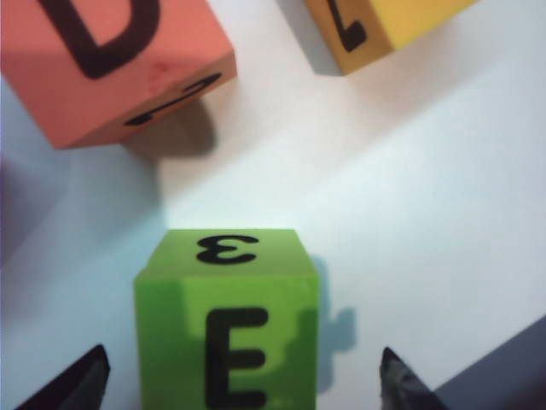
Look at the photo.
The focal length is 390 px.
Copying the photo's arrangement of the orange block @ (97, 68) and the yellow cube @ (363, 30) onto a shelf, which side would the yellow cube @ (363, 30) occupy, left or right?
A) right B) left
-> A)
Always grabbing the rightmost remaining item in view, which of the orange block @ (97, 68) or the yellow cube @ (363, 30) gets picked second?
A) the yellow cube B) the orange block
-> B)
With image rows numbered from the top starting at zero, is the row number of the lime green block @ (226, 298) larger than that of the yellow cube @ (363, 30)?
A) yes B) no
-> A)
